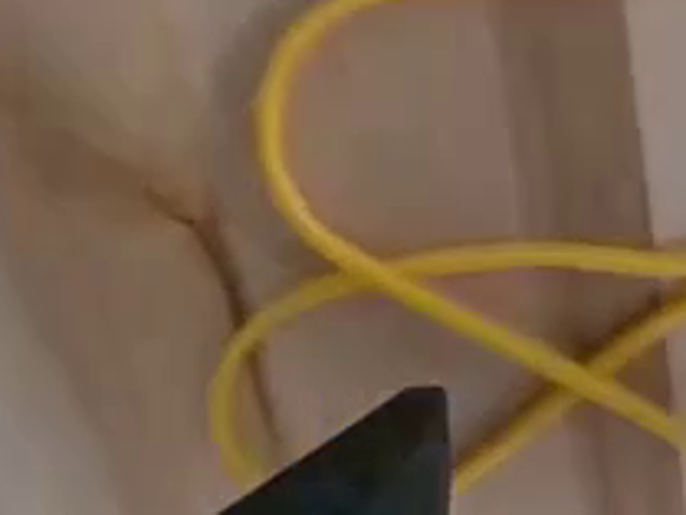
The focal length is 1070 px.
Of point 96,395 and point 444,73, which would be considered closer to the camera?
point 444,73

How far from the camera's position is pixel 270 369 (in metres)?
0.122

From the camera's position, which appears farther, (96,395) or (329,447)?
(96,395)

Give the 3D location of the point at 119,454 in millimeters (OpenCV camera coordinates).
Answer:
(-25, 23, 131)

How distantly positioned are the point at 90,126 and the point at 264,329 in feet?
0.089

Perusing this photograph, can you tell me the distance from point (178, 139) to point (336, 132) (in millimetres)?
16

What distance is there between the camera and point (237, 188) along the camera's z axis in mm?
114

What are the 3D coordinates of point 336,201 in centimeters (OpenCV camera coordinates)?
(0.0, -0.6, 11.2)

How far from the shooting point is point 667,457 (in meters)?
0.118

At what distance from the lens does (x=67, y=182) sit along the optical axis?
117 millimetres

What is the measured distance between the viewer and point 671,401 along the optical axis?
0.377ft

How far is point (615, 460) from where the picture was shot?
120mm

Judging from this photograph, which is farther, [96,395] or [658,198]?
[96,395]

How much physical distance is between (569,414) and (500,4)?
47 mm

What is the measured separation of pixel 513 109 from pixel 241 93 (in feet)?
0.088

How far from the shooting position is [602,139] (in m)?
0.104

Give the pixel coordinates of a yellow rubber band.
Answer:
(562, 218)

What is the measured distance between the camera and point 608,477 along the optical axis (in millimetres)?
121
